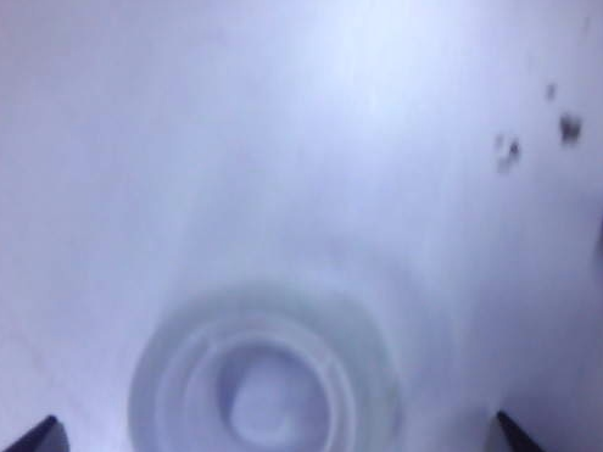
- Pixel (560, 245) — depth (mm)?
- approximately 100 mm
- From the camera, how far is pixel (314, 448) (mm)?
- approximately 113 mm
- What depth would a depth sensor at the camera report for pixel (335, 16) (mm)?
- approximately 110 mm
